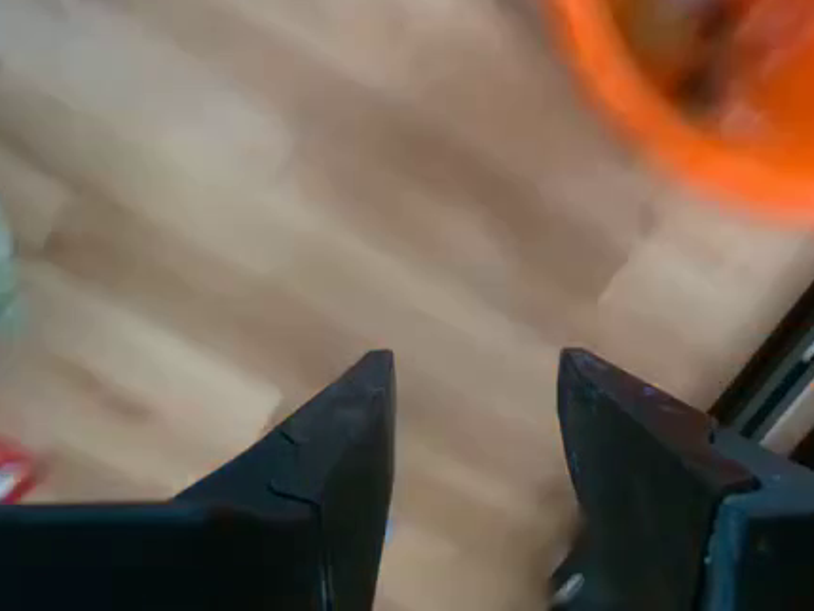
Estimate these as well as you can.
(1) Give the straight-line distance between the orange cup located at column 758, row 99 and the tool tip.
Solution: 21.1 centimeters.
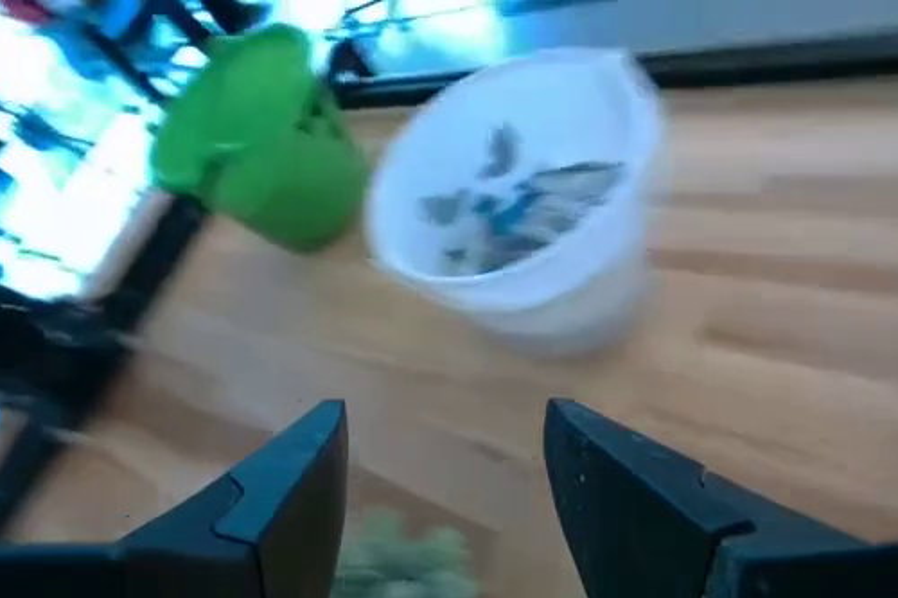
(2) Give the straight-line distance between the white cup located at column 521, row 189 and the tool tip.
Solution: 30.0 centimeters.
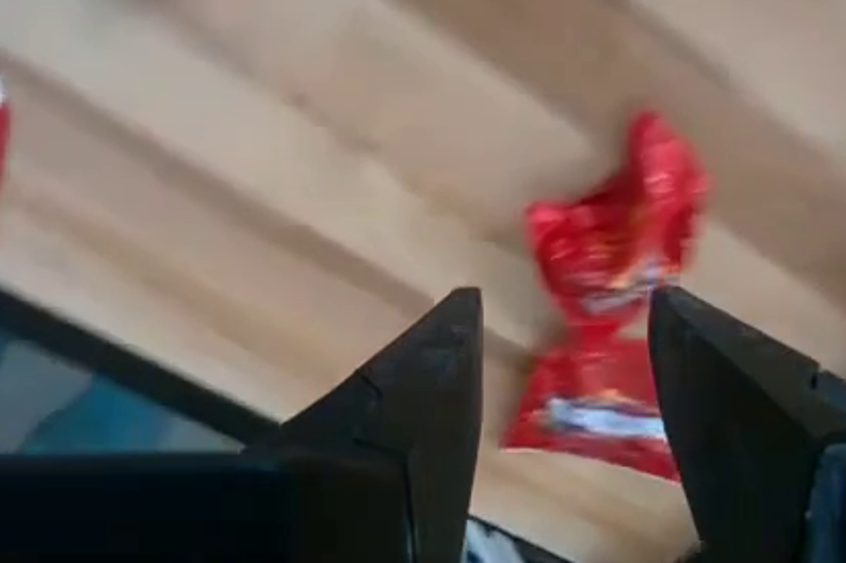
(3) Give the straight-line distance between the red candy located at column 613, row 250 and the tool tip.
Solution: 11.9 centimeters.
